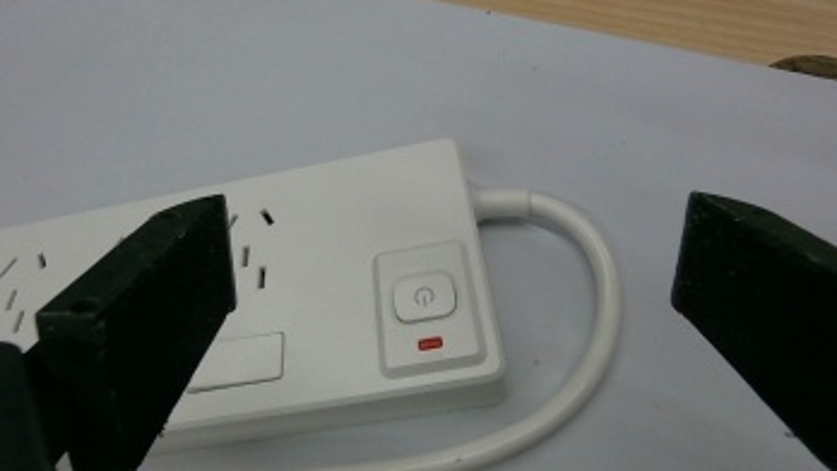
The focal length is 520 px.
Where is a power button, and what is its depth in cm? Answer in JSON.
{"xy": [419, 299], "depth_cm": 15.1}
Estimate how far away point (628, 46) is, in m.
0.230
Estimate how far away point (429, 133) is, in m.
0.222
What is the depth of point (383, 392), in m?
0.139
